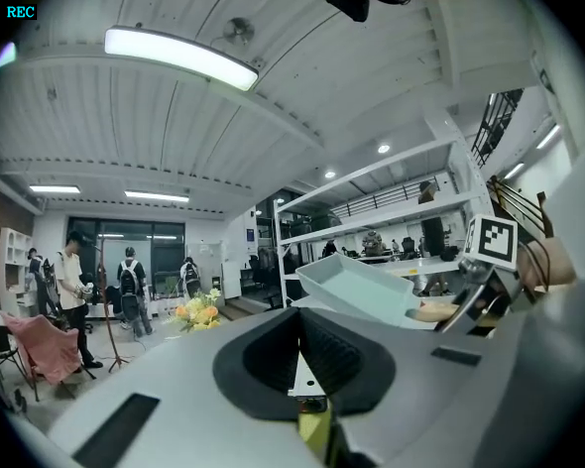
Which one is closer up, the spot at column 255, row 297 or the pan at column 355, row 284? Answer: The pan at column 355, row 284
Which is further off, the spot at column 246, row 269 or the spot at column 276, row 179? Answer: The spot at column 246, row 269
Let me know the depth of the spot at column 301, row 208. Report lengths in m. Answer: Around 1.97 m
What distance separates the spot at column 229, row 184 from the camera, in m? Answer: Around 2.99 m
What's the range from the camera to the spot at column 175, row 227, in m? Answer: Around 3.86 m
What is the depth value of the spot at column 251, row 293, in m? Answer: Around 4.23 m
